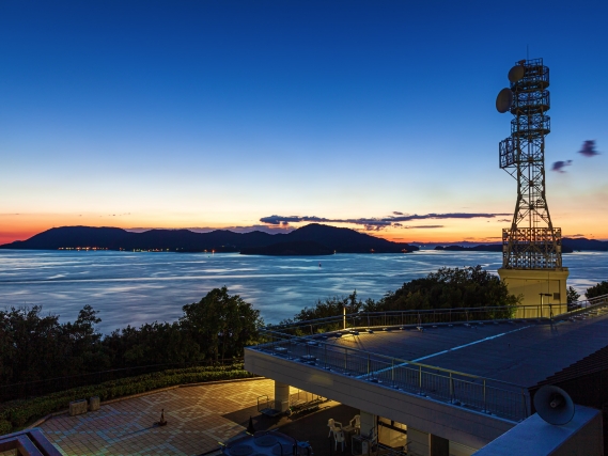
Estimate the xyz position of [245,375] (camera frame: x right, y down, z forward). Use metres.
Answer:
(-2.25, 5.66, 16.76)

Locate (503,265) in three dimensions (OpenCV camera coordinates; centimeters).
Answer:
(1221, 230, 2627)

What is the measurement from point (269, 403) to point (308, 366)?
165 inches

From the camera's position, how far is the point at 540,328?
14.7m

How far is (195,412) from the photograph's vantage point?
13.2 metres

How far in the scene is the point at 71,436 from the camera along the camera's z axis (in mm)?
11558

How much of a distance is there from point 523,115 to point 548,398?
2455 cm

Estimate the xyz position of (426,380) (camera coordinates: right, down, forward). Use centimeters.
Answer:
(256, 319, 900)

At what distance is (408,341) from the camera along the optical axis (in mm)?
13077

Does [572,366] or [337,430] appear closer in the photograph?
[572,366]

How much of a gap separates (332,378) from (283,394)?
12.8 ft

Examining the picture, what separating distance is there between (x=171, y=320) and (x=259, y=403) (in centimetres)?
3836

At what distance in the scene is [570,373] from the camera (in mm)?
5847

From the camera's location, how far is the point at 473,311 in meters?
19.8

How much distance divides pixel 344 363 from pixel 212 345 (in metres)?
9.46

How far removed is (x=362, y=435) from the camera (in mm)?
10025

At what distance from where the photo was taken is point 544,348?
1156 cm

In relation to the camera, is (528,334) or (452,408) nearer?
(452,408)

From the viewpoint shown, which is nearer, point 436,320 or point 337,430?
point 337,430

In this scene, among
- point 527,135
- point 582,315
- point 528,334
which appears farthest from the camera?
point 527,135

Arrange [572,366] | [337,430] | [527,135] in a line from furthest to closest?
[527,135] > [337,430] > [572,366]

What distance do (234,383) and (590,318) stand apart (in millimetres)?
13764

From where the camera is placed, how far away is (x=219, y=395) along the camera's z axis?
14.8 meters
